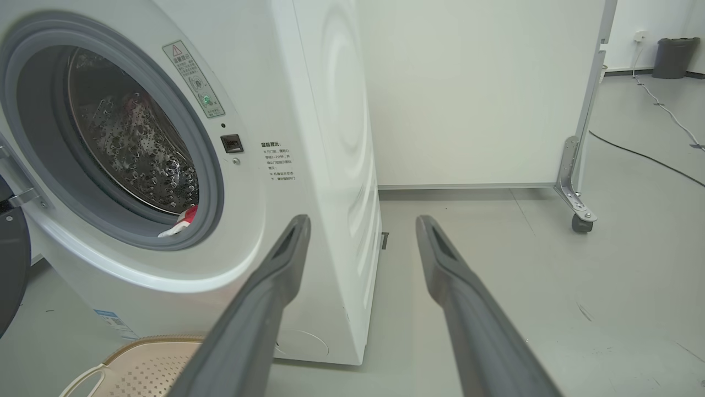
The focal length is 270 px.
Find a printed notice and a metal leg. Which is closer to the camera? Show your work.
Printed notice: pixel (277, 155), depth ≈ 28.9 cm
Metal leg: pixel (564, 183), depth ≈ 85.1 cm
Compare the depths: 28.9 < 85.1
Closer to the camera: printed notice
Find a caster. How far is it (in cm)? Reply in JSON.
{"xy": [581, 226], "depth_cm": 74.3}
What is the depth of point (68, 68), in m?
0.374
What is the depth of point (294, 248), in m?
0.090
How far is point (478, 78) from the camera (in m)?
0.736
